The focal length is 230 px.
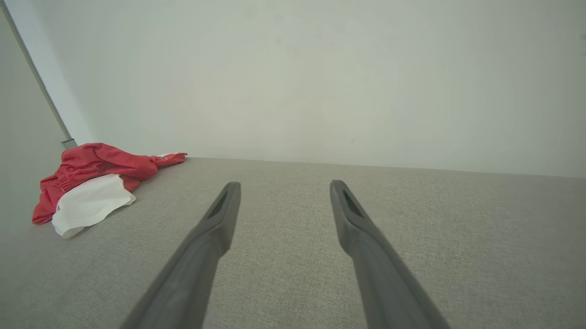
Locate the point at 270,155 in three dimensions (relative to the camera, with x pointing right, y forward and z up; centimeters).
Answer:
(-7.0, 67.1, 7.9)

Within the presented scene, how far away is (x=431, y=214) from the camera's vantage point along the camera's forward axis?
0.271 meters

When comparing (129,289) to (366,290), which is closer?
(366,290)

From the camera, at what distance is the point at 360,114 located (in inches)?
21.01

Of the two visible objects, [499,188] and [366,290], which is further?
[499,188]

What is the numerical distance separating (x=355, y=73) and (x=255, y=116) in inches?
11.24

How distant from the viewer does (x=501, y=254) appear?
211 millimetres

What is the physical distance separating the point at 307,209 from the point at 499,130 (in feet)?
1.489

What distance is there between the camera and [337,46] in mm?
488

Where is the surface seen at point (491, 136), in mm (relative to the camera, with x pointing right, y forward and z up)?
(415, 459, 96)

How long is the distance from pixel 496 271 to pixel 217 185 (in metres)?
0.384

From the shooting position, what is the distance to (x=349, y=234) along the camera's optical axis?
0.087 meters

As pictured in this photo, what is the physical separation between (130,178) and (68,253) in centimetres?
17.4

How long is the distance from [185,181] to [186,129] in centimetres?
38.5

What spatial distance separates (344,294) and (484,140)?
0.488m

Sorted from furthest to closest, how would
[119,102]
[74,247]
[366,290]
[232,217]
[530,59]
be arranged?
[119,102] > [530,59] > [74,247] > [232,217] > [366,290]

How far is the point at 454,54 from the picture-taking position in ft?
1.388

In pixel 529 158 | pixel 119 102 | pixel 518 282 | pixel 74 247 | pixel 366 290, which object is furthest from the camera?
pixel 119 102

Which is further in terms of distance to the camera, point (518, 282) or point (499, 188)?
point (499, 188)

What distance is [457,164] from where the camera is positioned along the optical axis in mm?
506

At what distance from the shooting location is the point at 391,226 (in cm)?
26.1

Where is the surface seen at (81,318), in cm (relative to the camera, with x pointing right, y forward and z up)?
(-21.4, 21.3, -13.8)

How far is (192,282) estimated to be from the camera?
6.5 centimetres
